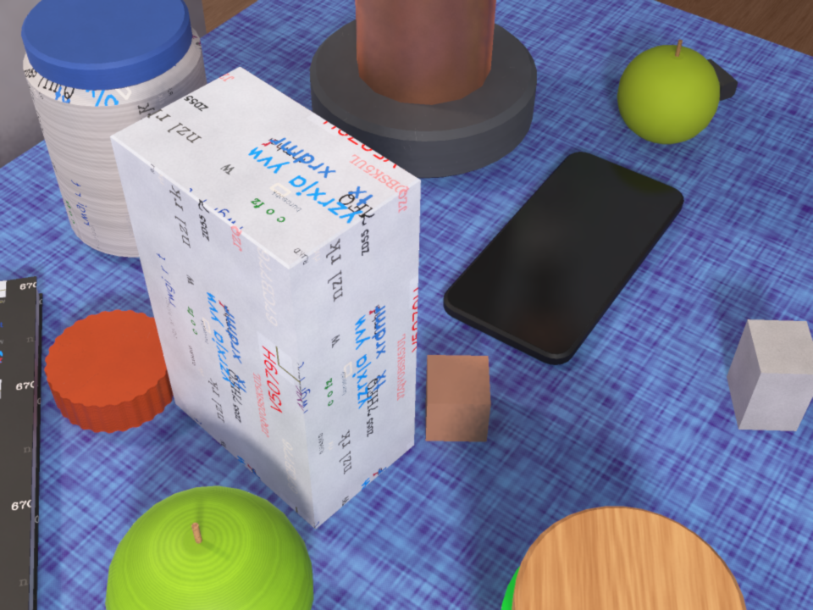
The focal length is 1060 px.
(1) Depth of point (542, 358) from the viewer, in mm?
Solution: That's 532 millimeters.
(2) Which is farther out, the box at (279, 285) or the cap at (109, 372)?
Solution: The cap is deeper.
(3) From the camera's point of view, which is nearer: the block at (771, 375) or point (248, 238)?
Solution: Point (248, 238) is in front.
